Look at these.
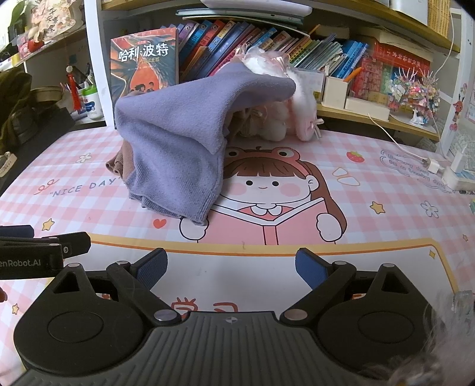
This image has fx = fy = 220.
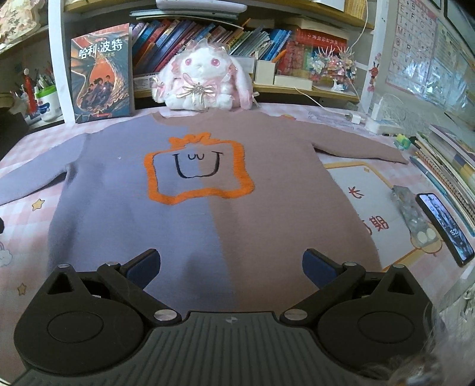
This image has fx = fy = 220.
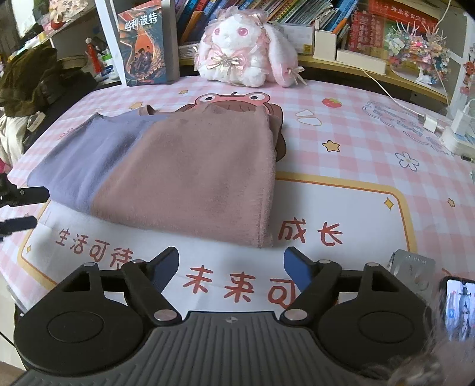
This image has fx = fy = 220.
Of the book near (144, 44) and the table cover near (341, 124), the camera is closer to the table cover.
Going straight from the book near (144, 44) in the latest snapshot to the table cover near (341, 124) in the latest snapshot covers 48.6 cm.
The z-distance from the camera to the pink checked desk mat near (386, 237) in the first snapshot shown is 22.6 cm.
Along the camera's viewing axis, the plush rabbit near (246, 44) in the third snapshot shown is 34.4 cm out.
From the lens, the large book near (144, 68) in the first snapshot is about 38.2 cm away.
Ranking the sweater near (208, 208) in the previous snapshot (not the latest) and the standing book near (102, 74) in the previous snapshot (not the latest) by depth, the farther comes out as the standing book.
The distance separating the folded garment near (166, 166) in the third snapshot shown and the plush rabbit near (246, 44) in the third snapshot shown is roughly 29.1 cm.
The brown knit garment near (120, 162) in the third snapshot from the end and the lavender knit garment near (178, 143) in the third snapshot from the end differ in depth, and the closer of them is the lavender knit garment.
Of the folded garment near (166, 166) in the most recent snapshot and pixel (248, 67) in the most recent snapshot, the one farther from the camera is pixel (248, 67) in the most recent snapshot.
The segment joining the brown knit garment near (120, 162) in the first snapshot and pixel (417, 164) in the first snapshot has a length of 59.3 cm.
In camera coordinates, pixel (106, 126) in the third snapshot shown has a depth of 34.6 cm.
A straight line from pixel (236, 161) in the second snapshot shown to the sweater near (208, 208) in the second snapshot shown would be 9.9 cm long.
